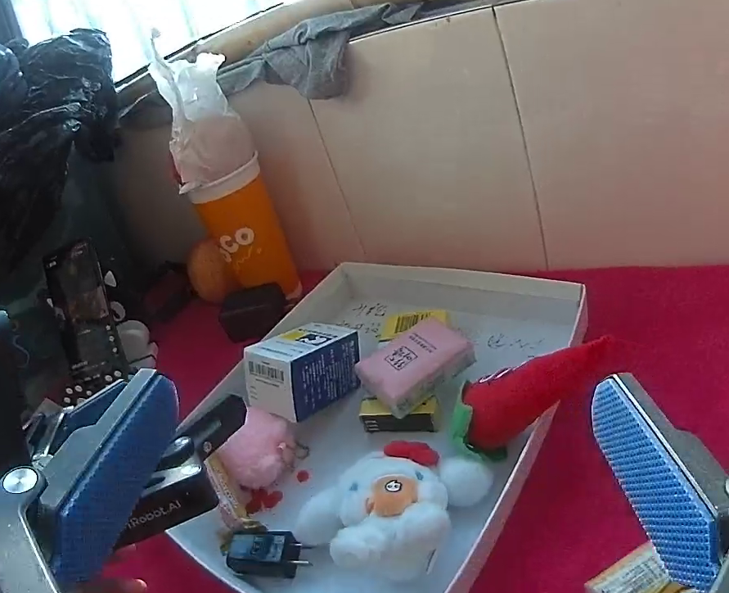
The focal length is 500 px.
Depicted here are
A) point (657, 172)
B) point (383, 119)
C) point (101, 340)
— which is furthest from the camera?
point (101, 340)

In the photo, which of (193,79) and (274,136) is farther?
(274,136)

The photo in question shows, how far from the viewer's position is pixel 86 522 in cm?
7.2

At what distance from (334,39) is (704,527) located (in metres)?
0.445

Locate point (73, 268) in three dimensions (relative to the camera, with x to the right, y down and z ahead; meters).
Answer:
(-0.325, -0.023, 0.496)

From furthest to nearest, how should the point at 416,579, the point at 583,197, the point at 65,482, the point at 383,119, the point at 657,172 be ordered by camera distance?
the point at 383,119 → the point at 583,197 → the point at 657,172 → the point at 416,579 → the point at 65,482

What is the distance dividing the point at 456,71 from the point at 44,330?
567 millimetres

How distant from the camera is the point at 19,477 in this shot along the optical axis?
7.0 cm

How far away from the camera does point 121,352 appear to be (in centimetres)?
49.6

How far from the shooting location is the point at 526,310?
1.338 feet

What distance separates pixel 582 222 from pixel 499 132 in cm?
11.2

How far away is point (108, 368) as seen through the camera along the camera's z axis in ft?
1.606

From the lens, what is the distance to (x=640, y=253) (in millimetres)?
410

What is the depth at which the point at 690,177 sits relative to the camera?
348mm

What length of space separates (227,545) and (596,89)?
0.436 meters

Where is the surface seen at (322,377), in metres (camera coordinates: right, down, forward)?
(-0.031, 0.061, 0.374)

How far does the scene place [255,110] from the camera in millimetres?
494

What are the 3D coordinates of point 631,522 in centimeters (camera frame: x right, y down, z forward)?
(15.3, 13.7, 24.5)

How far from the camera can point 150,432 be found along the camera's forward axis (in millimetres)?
99

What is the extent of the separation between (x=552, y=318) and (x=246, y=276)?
311mm

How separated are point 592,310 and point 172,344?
45.7 cm

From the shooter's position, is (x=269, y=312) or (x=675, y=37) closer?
(x=675, y=37)

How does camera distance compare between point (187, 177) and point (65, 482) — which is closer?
point (65, 482)
